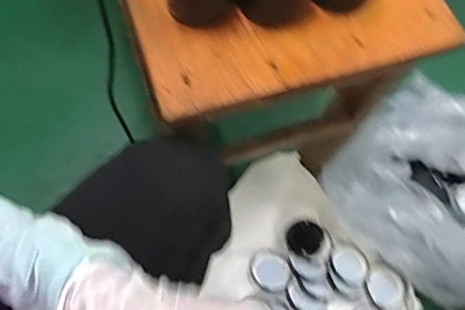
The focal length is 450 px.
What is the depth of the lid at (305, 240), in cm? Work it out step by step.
Endpoints: (285, 238), (325, 238)
True size: about 6.9 cm
Size in pixels = 325 - 285 = 40 px
Distance from the camera = focal length * true size / size in pixels = 450 * 6.9 / 40 = 77.6 cm
